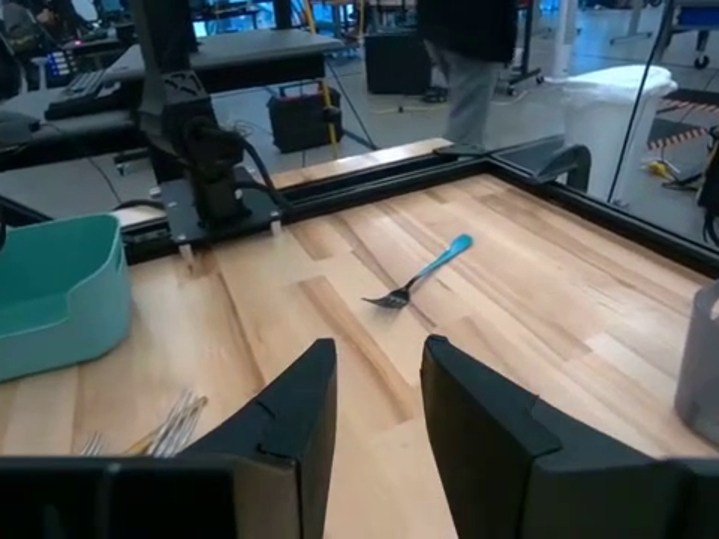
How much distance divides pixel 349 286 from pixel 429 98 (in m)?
4.220

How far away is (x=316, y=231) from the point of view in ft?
1.879

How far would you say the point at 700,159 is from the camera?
276.2cm

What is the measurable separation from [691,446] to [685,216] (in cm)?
233.6

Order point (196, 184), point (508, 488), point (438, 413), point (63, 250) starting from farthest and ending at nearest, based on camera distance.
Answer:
1. point (196, 184)
2. point (63, 250)
3. point (438, 413)
4. point (508, 488)

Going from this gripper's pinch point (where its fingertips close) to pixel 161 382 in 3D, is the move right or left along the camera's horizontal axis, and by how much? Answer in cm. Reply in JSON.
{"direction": "left", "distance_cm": 16.0}

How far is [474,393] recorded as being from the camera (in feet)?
0.256

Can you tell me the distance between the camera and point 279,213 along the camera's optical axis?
0.565 meters

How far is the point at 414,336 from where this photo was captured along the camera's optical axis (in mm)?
397

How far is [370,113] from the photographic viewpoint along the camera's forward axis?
4.098m

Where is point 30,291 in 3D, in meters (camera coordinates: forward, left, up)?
(0.469, 0.329, -0.022)

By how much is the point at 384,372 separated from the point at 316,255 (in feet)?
0.641

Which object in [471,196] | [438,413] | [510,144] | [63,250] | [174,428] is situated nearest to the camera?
[438,413]

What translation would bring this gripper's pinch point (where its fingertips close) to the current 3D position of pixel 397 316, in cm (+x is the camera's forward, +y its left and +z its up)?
(31.1, -2.6, -2.1)

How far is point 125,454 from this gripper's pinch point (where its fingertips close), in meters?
0.274

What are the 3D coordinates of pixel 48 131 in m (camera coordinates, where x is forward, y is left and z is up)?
(0.860, 0.569, 0.254)

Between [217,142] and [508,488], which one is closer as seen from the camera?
[508,488]

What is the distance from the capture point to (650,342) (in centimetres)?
37.2

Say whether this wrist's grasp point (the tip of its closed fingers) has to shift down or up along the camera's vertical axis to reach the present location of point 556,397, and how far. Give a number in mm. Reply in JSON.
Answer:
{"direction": "down", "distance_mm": 67}

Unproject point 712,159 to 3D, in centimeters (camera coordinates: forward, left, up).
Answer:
(206.7, -146.4, 45.8)

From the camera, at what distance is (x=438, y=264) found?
487mm

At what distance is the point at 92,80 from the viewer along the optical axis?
1.032 meters

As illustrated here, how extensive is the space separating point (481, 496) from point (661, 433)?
0.289 m

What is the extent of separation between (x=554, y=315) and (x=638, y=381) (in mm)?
84

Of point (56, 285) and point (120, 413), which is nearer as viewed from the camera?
point (120, 413)

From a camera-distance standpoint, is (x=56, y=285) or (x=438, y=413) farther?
(x=56, y=285)

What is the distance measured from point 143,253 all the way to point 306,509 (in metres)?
0.530
